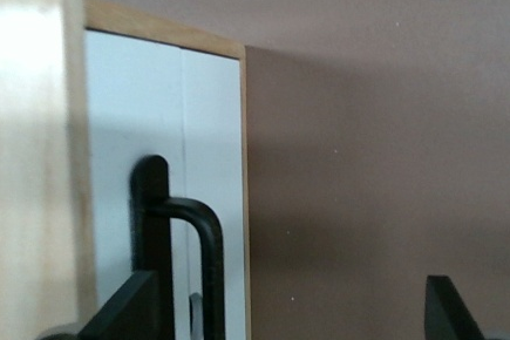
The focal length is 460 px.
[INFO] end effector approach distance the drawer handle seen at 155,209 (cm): 4
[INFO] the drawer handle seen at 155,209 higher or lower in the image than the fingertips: higher
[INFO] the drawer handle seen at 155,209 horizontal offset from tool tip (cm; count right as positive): -6
